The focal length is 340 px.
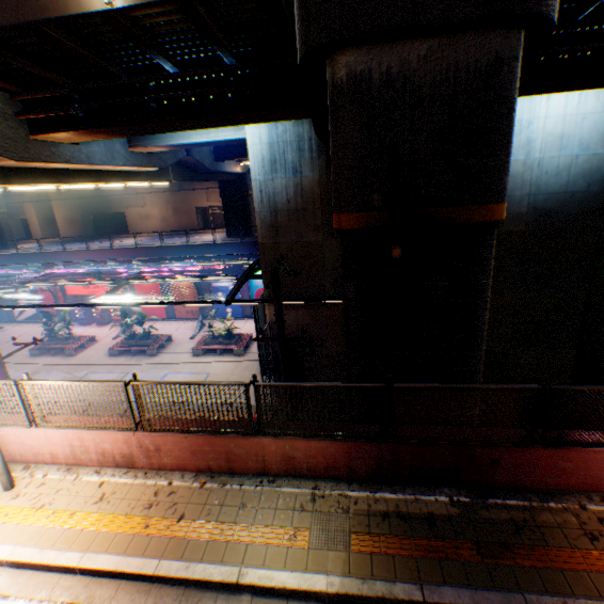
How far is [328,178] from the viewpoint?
15.5 meters

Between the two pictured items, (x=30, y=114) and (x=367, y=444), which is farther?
(x=30, y=114)

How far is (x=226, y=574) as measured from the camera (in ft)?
18.0

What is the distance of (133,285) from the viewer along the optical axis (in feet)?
106

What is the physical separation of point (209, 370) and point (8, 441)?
15.6 m

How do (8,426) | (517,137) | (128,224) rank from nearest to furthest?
(8,426), (517,137), (128,224)

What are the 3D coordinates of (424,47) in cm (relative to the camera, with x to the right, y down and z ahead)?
(205, -431, 563)

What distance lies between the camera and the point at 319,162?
603 inches

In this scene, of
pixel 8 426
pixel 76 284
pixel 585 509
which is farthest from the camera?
pixel 76 284

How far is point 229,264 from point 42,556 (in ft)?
60.3

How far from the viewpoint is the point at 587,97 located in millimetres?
13275

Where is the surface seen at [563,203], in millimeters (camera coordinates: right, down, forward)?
(11302, -4305, 14671)

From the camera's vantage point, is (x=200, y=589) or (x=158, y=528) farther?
(x=158, y=528)

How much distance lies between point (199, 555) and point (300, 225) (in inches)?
525

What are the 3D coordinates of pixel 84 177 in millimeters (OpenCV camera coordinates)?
(-9892, -5690, 15295)

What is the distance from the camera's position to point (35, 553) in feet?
19.8

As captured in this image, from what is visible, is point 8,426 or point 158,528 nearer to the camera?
point 158,528

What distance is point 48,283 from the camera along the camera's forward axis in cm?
2106

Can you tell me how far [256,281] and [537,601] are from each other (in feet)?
89.0

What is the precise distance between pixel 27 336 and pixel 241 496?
34.7 meters

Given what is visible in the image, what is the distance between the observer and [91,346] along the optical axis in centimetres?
2856

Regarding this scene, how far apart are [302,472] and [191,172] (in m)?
24.5

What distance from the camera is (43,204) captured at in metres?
54.2
